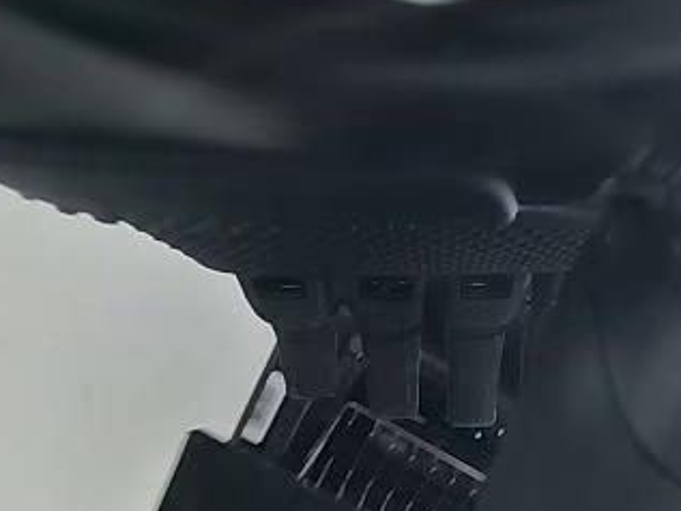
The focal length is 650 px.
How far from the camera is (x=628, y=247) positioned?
58 millimetres

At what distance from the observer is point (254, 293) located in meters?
0.122

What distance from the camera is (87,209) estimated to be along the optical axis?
0.254ft

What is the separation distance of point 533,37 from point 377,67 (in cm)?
1.2

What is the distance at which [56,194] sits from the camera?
0.074 metres

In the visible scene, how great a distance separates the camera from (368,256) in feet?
0.271

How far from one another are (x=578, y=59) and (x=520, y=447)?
0.124 feet

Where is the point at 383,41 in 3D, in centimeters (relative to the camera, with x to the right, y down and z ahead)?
(0.4, -1.6, 5.3)

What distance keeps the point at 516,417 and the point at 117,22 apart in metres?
0.050

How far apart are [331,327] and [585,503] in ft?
0.291

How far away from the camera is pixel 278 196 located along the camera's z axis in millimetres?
69

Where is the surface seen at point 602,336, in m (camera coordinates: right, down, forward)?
(0.024, 0.007, 0.057)

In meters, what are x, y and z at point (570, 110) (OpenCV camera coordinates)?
(0.019, -0.012, 0.054)

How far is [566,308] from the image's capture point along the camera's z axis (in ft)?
0.204

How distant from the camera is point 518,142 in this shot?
0.058 meters

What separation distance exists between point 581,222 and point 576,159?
0.035 feet

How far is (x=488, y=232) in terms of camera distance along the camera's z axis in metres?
0.072
